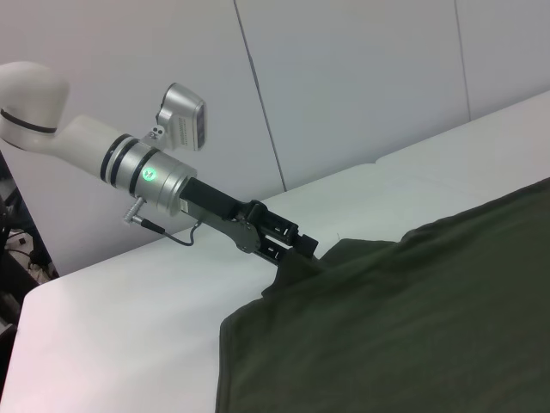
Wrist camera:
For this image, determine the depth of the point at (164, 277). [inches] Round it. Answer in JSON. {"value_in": 29}
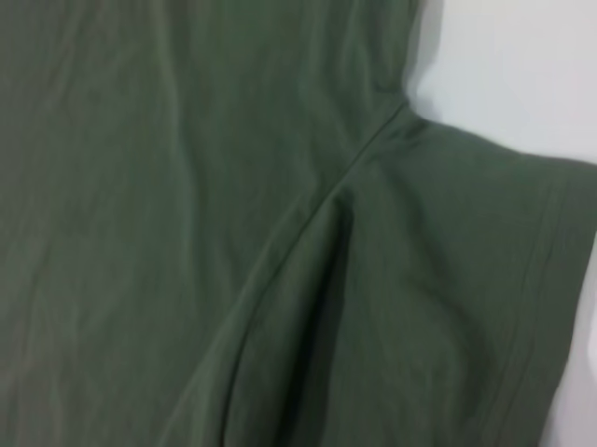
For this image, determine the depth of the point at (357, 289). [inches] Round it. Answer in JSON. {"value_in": 10}
